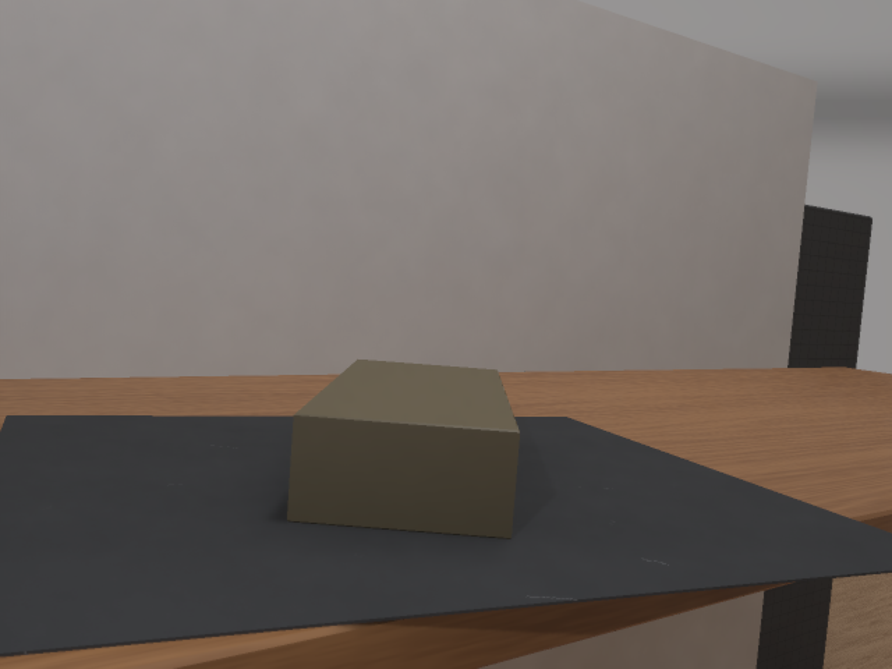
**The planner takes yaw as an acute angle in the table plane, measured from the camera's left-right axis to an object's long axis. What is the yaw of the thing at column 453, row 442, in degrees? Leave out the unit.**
89

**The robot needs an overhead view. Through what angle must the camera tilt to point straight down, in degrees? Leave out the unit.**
86

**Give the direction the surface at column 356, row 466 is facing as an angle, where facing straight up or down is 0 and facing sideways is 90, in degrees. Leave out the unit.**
90

